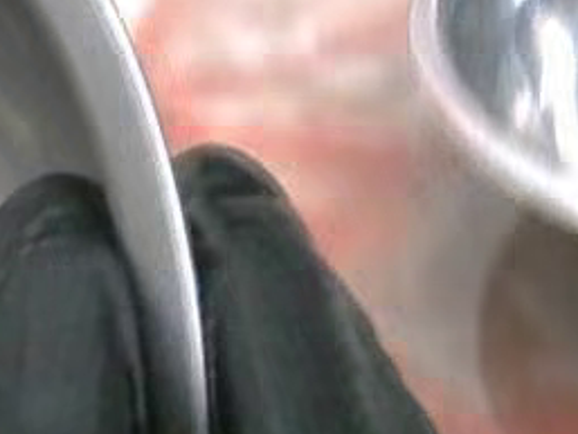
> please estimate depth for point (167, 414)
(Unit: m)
0.064 meters or so.
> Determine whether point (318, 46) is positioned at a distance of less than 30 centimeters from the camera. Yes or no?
yes
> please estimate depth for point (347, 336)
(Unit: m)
0.065 meters.
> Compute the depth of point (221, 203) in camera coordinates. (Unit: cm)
7.5 centimeters.
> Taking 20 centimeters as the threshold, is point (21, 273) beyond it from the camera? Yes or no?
no
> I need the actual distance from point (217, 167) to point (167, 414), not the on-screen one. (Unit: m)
roughly 0.026 meters
